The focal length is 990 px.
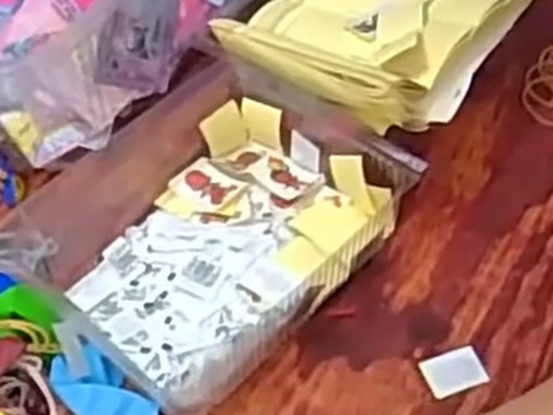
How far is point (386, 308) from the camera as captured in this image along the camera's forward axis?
574 millimetres

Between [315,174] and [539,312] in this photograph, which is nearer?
[539,312]

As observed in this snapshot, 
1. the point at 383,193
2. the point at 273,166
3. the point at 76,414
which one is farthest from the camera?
the point at 273,166

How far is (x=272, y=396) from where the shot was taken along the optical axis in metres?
0.541

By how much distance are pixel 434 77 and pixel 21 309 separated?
0.269m

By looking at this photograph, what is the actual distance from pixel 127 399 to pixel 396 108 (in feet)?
0.712

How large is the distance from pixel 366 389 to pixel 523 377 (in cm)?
8.6

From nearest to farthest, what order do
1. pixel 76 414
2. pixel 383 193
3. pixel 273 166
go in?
pixel 76 414 → pixel 383 193 → pixel 273 166

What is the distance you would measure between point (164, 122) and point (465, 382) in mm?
256

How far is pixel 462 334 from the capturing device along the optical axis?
1.848 ft

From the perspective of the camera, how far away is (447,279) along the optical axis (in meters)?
0.586

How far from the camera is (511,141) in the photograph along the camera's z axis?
0.649 metres

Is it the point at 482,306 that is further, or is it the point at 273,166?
the point at 273,166

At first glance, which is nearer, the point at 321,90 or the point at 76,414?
the point at 76,414

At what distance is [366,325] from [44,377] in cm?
18.1

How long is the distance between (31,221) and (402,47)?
25.1cm

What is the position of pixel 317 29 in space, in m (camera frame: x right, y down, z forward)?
(0.026, -0.115, 0.638)

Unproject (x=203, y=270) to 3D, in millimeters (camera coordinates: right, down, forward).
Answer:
(-43, 37, 581)

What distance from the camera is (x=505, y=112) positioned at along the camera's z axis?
26.06 inches

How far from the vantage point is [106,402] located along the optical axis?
52.2cm

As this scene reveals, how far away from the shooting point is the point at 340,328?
566 mm

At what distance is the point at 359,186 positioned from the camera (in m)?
0.598

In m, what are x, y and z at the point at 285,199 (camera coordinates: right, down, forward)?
(0.005, -0.005, 0.614)
